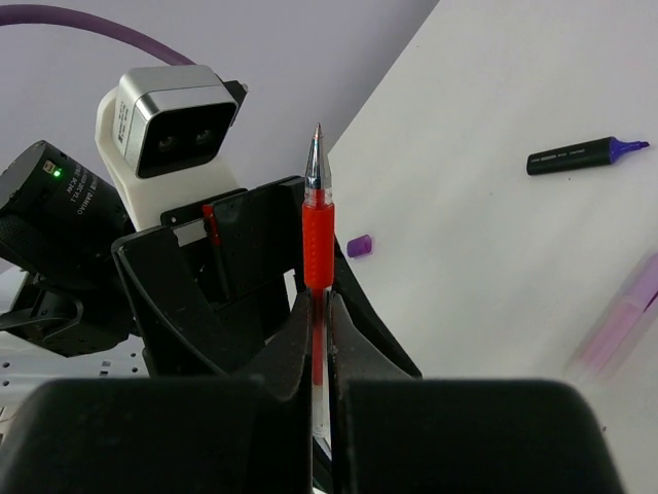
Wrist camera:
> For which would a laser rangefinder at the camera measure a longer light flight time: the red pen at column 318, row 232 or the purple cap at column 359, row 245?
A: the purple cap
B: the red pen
A
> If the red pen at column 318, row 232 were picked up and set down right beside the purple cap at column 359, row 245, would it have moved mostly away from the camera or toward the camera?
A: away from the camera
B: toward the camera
A
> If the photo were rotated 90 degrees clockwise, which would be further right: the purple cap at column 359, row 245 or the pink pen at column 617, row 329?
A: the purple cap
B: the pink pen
A
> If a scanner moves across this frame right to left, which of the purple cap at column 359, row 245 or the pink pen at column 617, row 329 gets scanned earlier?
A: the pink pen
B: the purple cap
A
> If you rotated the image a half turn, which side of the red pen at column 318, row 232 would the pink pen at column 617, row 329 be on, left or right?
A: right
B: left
B
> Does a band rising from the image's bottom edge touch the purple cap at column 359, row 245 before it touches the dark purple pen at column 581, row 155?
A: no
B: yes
B
